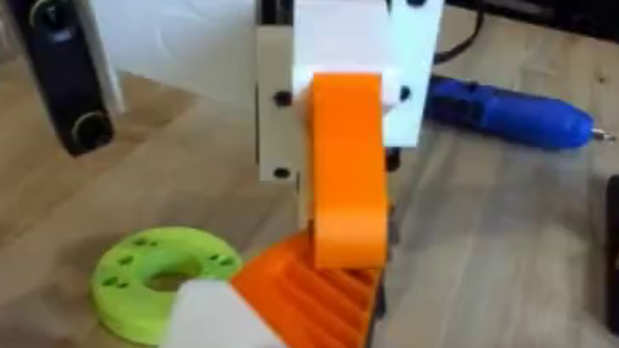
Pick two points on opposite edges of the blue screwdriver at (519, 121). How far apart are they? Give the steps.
Real size ~ 4.6 cm
Edges: (515, 143), (525, 94)
Apparent size = sqrt((525 - 515)**2 + (143 - 94)**2) = 50 px
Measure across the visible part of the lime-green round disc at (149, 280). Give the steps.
Real size ~ 8.6 cm
Edges: (102, 324), (203, 232)
Apparent size = sqrt((203 - 102)**2 + (324 - 232)**2) = 137 px
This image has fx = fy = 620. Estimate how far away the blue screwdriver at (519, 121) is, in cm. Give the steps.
Depth = focal length * real size / apparent size = 620 * 4.6 / 50 = 57.0 cm
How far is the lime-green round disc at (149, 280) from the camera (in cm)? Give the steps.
Depth = focal length * real size / apparent size = 620 * 8.6 / 137 = 38.9 cm
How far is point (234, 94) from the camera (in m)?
0.281
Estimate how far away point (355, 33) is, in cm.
18.2
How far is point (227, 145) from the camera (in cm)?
54.2
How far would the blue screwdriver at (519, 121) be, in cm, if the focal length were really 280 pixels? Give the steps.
Depth = focal length * real size / apparent size = 280 * 4.6 / 50 = 25.8 cm
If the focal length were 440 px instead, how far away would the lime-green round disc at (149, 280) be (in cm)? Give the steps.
Depth = focal length * real size / apparent size = 440 * 8.6 / 137 = 27.6 cm
